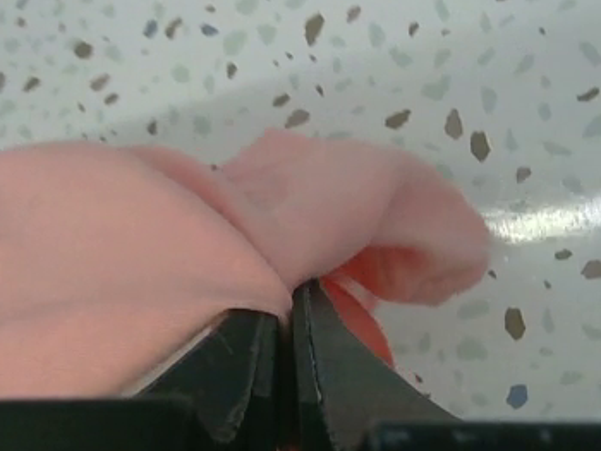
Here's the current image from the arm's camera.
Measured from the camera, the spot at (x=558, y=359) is 42.5 centimeters away.
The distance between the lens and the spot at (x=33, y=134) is 60.0 centimeters.
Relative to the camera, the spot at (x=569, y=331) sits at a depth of 42.5 centimeters.
